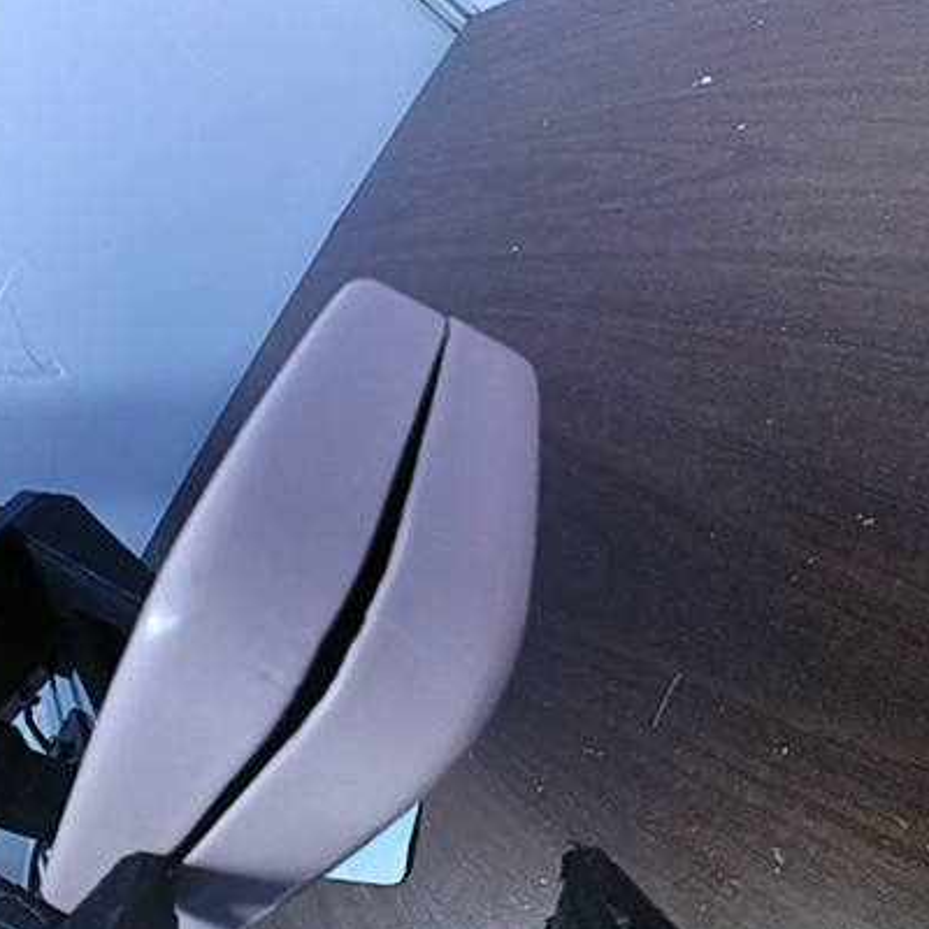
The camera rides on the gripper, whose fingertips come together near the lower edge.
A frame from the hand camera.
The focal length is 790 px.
> gap between jaw tips and the case at (342,593)? Roughly is fine.
2 in
